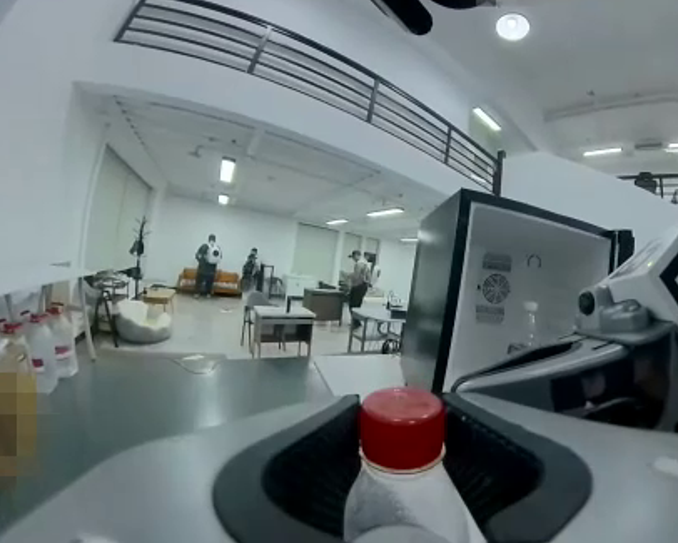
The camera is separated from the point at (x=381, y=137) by two hundred ninety-six centimetres.
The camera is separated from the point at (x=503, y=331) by fifty-nine centimetres.
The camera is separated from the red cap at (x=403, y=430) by eight centimetres.
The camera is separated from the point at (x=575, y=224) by thirty-eight centimetres.
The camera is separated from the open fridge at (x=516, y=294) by fifty-nine centimetres.
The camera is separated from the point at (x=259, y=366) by two hundred forty-seven centimetres.
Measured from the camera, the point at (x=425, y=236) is sixty-five centimetres away.
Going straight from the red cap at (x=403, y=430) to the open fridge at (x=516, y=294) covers seventy centimetres.
